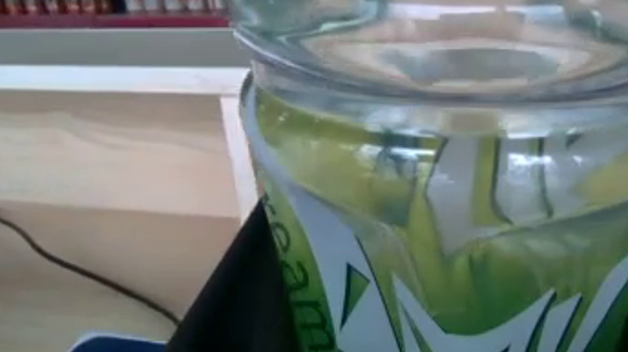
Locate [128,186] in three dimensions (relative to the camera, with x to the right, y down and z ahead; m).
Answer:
(-0.170, 0.011, 0.592)

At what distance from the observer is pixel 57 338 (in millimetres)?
431

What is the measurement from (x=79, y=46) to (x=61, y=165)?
13.3cm

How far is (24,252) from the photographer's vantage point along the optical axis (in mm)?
553

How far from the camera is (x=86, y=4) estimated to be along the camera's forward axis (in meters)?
2.139

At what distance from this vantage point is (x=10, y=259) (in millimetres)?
547

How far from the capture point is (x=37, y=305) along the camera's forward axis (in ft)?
1.551

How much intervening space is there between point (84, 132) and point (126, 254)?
12.9 centimetres

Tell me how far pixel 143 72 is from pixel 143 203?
7.36 inches

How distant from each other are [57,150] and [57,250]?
0.107 meters

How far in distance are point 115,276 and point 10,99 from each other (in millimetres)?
219

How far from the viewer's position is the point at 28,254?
55.2 centimetres

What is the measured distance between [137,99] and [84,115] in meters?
0.063

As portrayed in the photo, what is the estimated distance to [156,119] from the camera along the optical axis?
0.542 metres

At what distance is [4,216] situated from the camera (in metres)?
0.633

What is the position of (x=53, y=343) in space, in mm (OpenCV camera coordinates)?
(-172, 114, 427)

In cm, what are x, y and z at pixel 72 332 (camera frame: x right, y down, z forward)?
(-16.3, 10.9, 43.5)

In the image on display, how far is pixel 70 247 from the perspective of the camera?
1.809 ft
